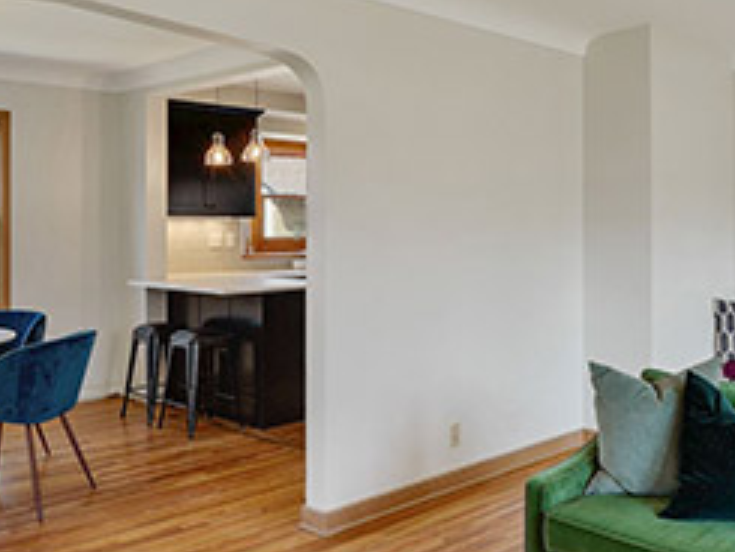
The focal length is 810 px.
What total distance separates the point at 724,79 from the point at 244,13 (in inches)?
135

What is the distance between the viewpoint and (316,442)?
12.2ft

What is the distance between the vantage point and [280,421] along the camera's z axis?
5.61m

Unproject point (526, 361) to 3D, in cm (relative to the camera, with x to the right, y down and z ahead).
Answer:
(93, 48, 467)

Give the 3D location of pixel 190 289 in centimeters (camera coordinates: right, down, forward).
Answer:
(-118, 8, 566)

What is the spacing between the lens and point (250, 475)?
458 cm

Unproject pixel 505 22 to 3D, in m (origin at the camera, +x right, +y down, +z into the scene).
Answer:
(0.77, -1.39, 4.34)

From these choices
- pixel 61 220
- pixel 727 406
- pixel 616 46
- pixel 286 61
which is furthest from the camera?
pixel 61 220

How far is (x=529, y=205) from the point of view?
15.1 ft

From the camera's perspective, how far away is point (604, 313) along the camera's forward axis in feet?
16.1

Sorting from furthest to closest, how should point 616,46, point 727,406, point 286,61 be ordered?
point 616,46 > point 286,61 > point 727,406

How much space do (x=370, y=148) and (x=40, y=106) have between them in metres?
3.55

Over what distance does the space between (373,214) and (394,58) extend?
2.55 feet

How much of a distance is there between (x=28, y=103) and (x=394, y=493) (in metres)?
4.16

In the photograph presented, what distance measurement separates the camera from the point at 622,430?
2.73m

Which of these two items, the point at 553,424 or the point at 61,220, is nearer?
the point at 553,424

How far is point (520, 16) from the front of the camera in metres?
4.32

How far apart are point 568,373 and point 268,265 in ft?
11.8

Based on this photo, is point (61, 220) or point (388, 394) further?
point (61, 220)

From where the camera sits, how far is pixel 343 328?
3.70m

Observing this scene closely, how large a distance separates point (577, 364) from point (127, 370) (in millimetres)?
3392

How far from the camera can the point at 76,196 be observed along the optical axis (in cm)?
646
